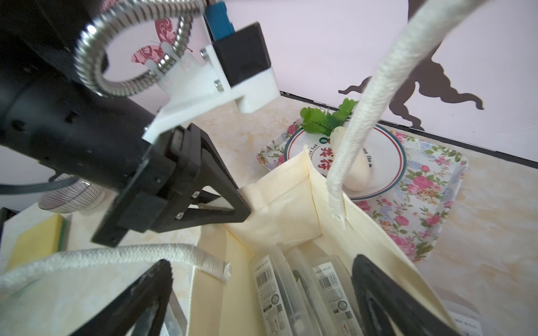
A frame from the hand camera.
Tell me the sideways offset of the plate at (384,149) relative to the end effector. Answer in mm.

212 millimetres right

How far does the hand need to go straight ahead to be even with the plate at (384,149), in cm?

Roughly 24.4 centimetres

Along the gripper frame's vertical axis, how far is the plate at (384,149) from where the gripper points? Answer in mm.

42 millimetres down

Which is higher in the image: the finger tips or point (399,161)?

Point (399,161)

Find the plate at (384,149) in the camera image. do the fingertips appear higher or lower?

Lower

